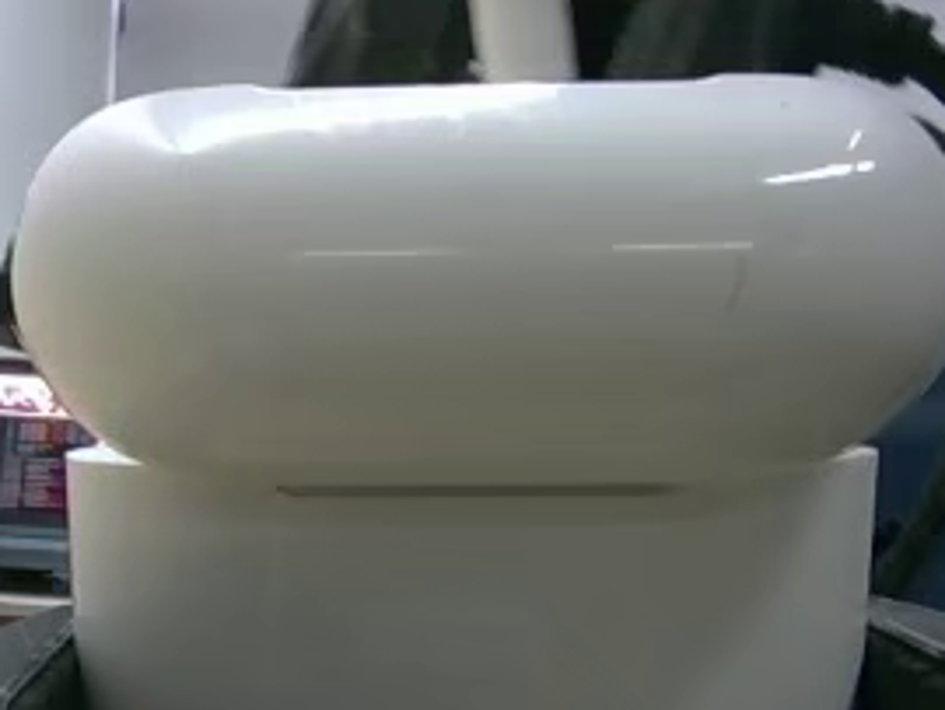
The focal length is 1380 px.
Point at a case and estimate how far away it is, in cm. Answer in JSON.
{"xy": [484, 540], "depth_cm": 8.4}
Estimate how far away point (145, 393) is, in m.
0.079
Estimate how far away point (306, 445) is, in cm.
7.9
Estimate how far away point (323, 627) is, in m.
0.086
